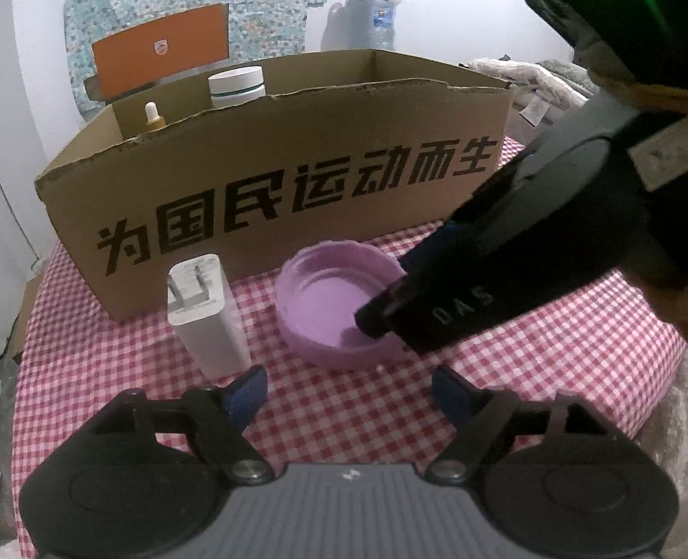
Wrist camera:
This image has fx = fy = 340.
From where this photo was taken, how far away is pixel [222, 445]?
6.8 cm.
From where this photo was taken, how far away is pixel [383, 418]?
14.8 cm.
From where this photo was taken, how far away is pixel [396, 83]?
16.5 cm.
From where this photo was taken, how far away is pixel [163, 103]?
28.5 cm.
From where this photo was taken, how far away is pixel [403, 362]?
17.0 cm.
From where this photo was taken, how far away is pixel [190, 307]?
13.9 cm.
